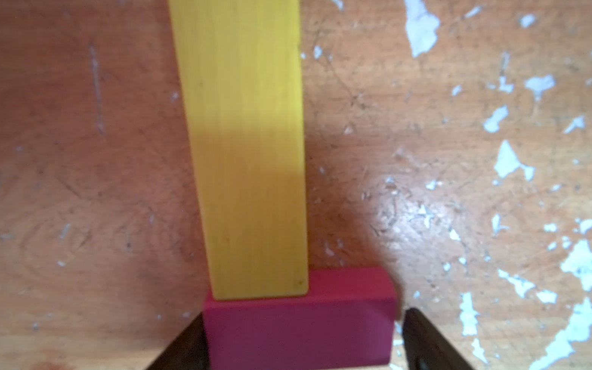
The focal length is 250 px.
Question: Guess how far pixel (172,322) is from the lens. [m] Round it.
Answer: 0.10

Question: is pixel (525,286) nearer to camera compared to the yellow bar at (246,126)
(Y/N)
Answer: N

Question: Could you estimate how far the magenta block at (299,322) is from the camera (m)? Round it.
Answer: 0.08

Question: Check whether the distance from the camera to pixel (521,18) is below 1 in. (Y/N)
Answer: N

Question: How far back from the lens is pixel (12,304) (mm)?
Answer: 92

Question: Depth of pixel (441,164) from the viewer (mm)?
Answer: 81

